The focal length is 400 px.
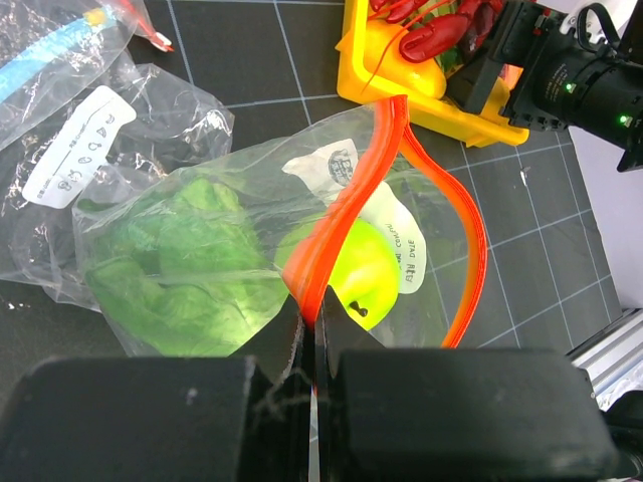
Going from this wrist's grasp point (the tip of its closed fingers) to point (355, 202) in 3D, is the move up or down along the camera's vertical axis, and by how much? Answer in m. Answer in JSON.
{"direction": "up", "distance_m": 0.030}

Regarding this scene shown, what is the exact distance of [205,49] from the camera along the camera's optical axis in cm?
36.9

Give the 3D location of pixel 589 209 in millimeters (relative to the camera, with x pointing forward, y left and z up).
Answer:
(611, -417, 53)

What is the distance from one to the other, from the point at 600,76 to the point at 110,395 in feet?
1.28

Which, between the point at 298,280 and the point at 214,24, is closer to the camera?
the point at 298,280

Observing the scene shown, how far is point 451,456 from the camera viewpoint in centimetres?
2.9

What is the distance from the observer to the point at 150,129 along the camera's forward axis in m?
0.31

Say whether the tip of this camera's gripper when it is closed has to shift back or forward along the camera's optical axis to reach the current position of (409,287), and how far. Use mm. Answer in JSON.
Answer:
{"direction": "forward", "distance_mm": 93}

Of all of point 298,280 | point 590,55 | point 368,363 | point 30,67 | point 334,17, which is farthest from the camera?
point 334,17

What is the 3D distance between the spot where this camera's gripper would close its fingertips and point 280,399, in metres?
0.10

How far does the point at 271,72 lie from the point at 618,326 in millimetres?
627

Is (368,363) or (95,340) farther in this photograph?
(95,340)

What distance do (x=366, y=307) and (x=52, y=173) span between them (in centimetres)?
25.2

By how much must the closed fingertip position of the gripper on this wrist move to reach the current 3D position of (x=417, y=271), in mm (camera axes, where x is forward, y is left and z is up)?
(89, -61, 1)

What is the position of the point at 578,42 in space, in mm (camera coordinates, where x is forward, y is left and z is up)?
(339, -222, 174)

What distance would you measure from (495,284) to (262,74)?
37.2 centimetres

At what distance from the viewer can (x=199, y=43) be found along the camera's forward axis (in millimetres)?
368

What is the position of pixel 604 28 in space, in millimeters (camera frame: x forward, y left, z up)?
(320, -231, 176)

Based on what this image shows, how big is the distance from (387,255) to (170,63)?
273 millimetres

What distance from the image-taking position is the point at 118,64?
0.30 m

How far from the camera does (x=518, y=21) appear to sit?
339mm

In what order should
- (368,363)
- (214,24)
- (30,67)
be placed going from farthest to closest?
(214,24) → (30,67) → (368,363)

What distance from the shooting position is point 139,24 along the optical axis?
12.96 inches

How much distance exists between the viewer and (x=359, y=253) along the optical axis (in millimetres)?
222

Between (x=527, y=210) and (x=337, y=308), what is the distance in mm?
519

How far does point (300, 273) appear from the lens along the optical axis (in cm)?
11.6
